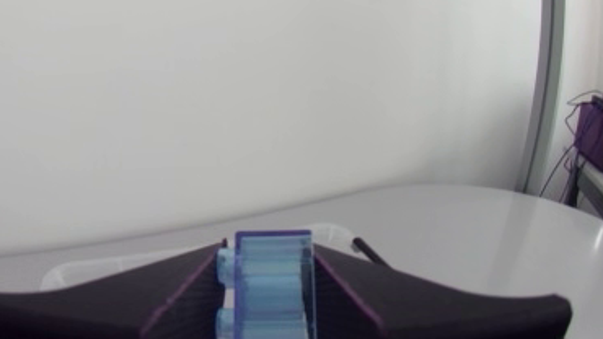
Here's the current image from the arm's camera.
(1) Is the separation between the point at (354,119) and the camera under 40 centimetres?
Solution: no
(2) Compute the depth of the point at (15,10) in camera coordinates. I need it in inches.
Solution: 15.7 inches
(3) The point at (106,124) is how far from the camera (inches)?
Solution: 21.3 inches
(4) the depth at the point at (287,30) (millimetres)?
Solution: 640 millimetres
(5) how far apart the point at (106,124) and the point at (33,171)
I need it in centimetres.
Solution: 15.7 centimetres
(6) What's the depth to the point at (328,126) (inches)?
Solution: 29.9 inches
